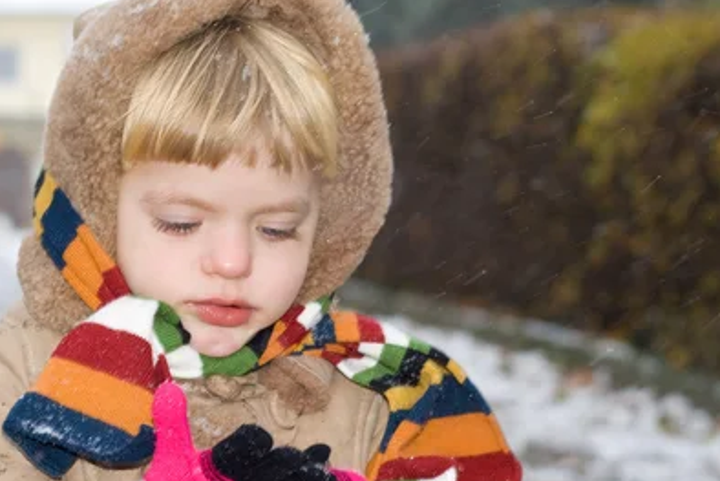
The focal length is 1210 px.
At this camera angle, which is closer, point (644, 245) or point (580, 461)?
point (580, 461)

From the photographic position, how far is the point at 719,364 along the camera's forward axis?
7422 millimetres

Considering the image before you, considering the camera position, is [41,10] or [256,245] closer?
[256,245]

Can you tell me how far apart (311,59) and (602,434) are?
16.6 ft

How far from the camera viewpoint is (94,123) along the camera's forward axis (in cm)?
185

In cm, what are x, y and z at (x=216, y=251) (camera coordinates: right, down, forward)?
(-21, 2, 175)

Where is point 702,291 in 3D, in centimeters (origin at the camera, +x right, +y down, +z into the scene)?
(211, 32, 748)

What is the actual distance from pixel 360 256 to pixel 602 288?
6.98 metres

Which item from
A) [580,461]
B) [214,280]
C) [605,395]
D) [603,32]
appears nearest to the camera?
[214,280]

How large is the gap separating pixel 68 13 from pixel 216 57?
30567 mm

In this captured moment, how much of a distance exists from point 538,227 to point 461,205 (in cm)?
155

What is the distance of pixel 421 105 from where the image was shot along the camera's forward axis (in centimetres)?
1234

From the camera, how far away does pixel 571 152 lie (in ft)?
30.1

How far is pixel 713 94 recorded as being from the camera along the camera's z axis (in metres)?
7.38

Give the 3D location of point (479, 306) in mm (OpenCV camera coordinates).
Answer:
(1128, 620, 11434)

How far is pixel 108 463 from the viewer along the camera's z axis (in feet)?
5.64

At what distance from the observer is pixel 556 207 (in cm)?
948

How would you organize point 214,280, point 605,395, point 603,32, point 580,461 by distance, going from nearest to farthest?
1. point 214,280
2. point 580,461
3. point 605,395
4. point 603,32

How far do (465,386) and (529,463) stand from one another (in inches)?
160

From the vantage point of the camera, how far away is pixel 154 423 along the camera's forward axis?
5.39 feet

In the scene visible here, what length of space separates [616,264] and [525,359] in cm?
102

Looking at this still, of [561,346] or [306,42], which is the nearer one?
[306,42]

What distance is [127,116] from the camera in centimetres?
181
